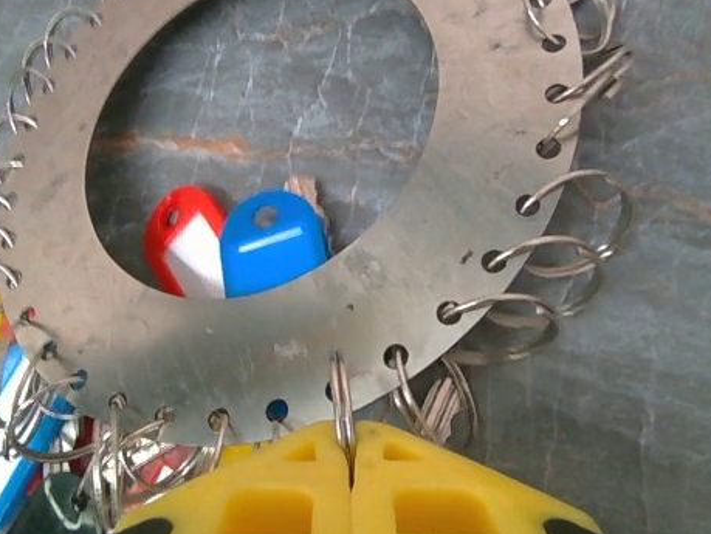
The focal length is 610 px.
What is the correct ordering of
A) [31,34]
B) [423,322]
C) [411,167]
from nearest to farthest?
[423,322]
[411,167]
[31,34]

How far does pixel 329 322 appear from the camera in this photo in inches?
4.39

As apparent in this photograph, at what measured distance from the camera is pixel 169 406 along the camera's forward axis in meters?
0.118

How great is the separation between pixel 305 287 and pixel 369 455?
0.137ft

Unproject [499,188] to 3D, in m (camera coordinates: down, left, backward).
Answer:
(-0.014, -0.026, -0.108)

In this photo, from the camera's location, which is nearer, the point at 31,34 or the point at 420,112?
the point at 420,112

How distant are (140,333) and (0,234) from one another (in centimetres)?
5.0

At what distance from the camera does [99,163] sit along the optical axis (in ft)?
0.529

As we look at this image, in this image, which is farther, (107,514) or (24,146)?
(24,146)

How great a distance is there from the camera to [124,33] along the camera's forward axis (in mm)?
158

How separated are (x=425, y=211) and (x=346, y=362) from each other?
0.101 ft

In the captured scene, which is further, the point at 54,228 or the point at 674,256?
the point at 54,228

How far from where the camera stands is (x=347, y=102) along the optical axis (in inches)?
5.56

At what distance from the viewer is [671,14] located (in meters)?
0.122

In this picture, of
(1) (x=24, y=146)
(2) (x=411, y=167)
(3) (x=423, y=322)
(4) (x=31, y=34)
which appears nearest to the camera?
(3) (x=423, y=322)

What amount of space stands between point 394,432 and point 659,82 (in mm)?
88

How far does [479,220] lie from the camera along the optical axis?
10.8 centimetres

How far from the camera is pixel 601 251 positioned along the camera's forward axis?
11.4 cm

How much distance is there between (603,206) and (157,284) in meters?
0.101

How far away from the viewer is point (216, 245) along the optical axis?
0.133 m

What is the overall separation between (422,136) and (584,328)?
0.053m

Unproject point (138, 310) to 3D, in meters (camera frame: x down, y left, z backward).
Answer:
(0.009, 0.045, -0.126)

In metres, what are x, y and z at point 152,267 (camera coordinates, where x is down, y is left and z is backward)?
(0.000, 0.047, -0.141)
